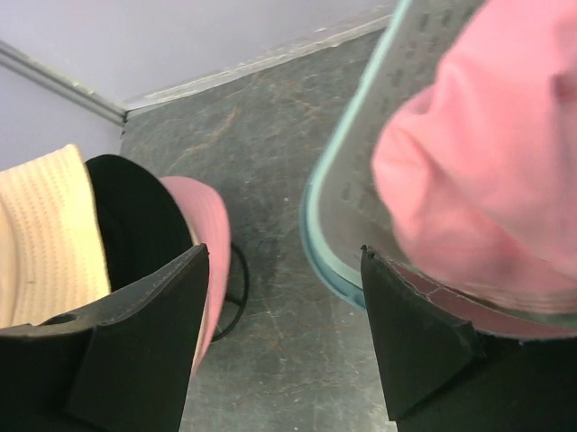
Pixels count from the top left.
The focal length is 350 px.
Left/right offset of the pink hat at pixel (475, 157) with respect to the end effector?
8.5 centimetres right
Would the hand remain short of the pink hat at pixel (475, 157) following a 7 centimetres forward move along its axis? True or false?
False
